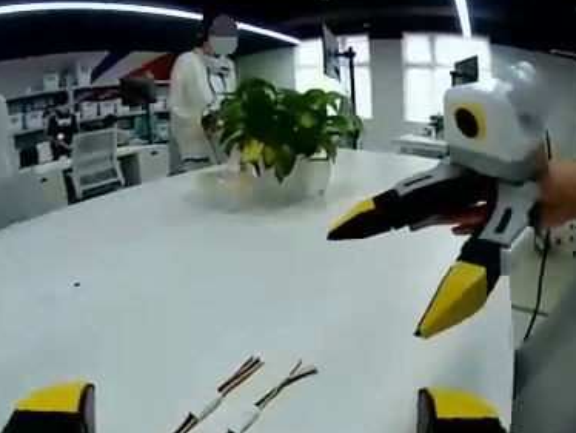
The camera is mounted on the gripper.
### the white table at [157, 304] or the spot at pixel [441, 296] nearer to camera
The spot at pixel [441, 296].

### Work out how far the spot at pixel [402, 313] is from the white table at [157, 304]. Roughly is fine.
32 centimetres.

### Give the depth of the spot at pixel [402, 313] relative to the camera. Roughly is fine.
38 centimetres.

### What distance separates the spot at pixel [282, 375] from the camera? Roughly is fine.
28 centimetres.

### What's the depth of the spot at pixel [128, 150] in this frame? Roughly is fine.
330 centimetres.

